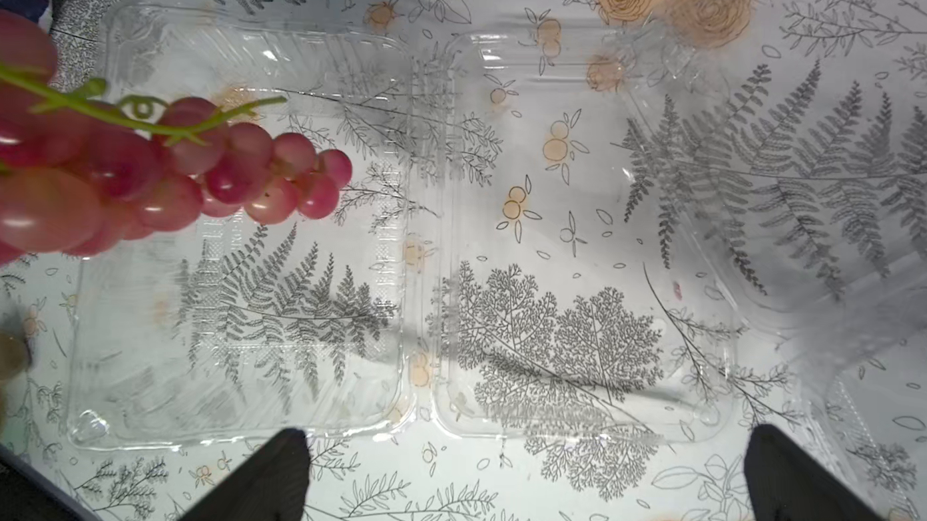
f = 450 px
The distance from the camera to the container at <242, 325> is 0.269 metres.
Seen from the wrist camera, the container at <242, 325> is offset from the fingertips by 0.169 metres left.
